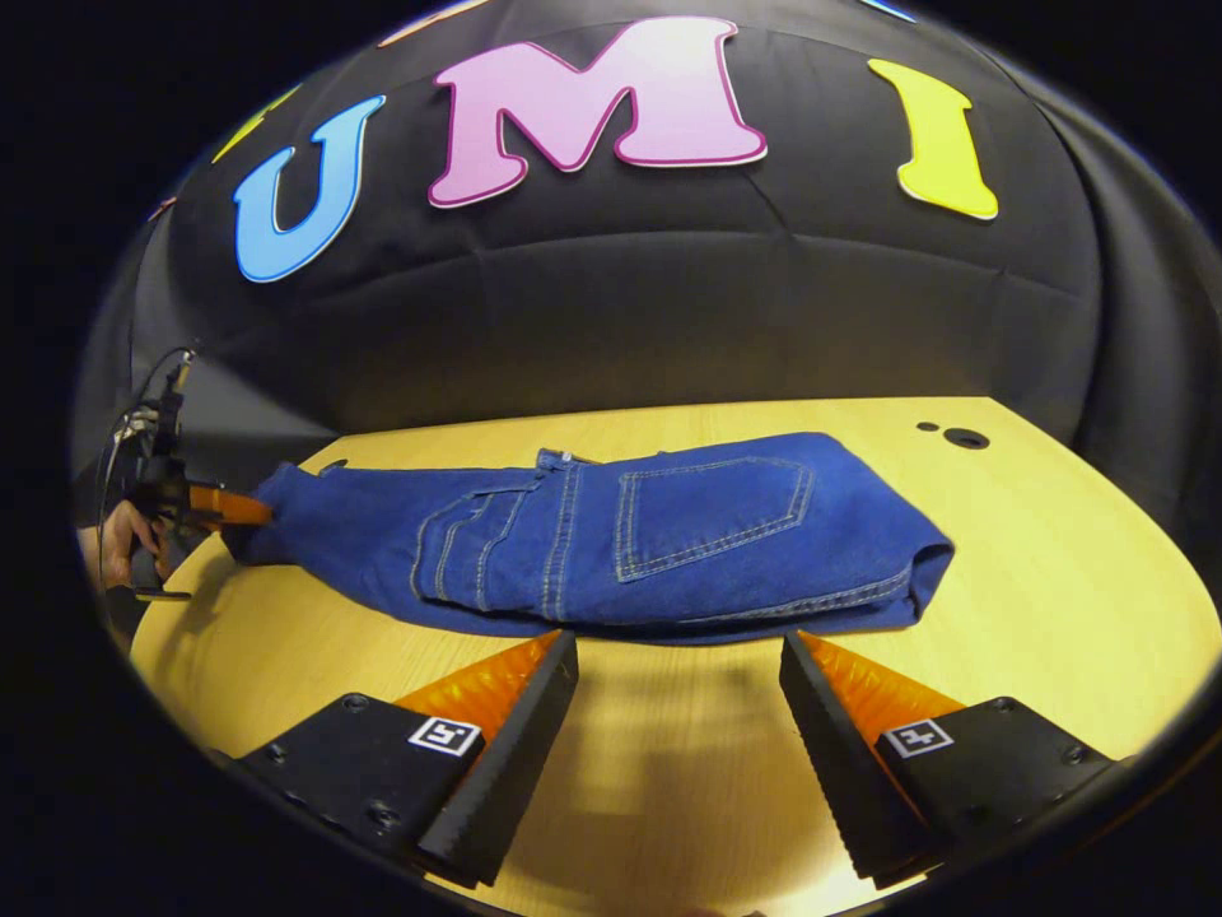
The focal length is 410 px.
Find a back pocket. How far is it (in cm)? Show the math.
Position in the image: (696, 511)
Opposite edges: (617, 528), (806, 504)
Span in pixels = √((806 − 617)² + (528 − 504)²) = 191 px
Real span ≈ 12.4 cm
Depth = focal length × real span / span in pixels = 410 × 12.4 / 191 = 26.6 cm
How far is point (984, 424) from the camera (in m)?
0.400
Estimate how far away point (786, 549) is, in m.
0.217
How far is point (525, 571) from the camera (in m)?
0.225
